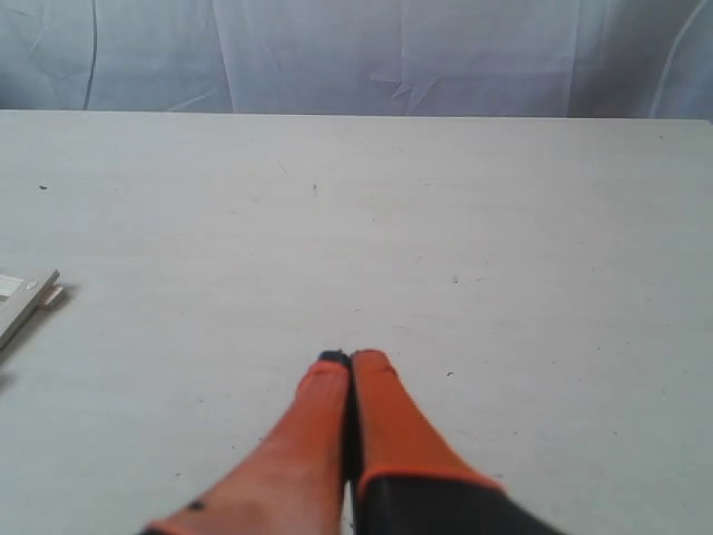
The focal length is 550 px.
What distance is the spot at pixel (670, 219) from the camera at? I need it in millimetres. ~475 millimetres
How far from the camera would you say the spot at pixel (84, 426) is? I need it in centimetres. ~31.2 centimetres
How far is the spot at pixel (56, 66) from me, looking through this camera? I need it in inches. ~31.8 inches
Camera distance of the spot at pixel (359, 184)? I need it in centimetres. ~53.2 centimetres
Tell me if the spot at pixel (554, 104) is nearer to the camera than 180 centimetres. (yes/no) yes
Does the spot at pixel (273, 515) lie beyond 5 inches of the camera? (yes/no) no
